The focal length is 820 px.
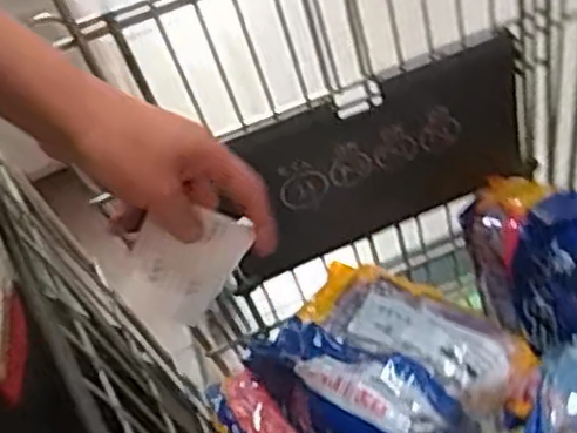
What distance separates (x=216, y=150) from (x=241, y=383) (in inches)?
13.63

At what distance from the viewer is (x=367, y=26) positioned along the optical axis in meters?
0.552

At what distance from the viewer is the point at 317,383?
63.3cm

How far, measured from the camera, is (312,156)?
612 millimetres

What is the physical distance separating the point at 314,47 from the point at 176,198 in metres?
0.165

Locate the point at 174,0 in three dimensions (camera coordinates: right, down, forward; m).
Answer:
(-0.069, -0.132, 0.500)

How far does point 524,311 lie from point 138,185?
39.4 cm

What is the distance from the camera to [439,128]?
62.9 centimetres

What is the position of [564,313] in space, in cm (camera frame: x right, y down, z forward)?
(22.7, 8.1, 65.9)

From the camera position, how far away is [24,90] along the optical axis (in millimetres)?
409

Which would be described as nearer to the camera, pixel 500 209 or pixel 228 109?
pixel 228 109

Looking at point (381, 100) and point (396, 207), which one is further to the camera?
point (396, 207)

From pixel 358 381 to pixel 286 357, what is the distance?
0.269 feet

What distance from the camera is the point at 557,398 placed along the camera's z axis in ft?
1.977

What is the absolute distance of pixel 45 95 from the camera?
0.411 metres

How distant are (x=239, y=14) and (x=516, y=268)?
321mm

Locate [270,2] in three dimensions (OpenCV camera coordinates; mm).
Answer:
(-12, -137, 522)

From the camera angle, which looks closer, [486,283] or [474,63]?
[474,63]

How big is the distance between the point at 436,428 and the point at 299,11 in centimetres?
30.6

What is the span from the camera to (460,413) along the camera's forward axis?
587 millimetres

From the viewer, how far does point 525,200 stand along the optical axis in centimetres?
68.1
